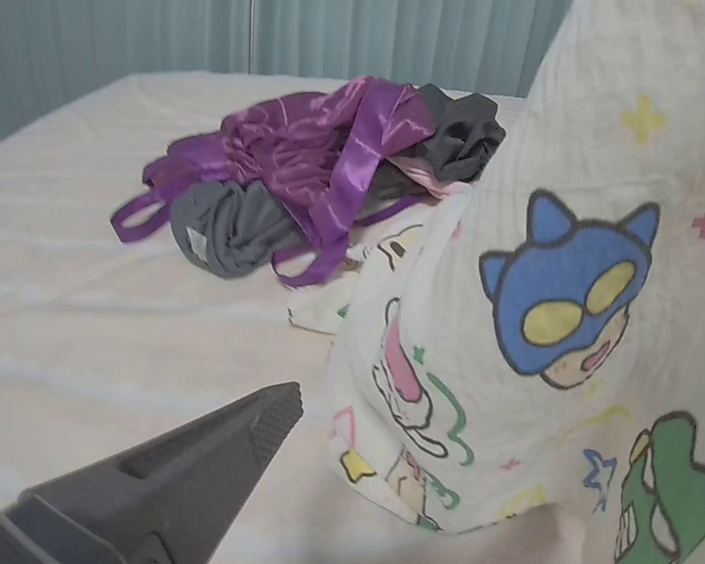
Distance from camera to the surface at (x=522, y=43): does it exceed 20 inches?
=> yes
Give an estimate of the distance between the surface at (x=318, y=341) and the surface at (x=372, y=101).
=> approx. 9.5 inches
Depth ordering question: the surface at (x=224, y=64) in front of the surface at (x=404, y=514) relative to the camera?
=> no
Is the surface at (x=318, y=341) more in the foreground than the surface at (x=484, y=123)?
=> yes
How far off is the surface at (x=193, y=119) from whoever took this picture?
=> approx. 25.4 inches
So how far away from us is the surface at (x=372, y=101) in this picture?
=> approx. 13.5 inches
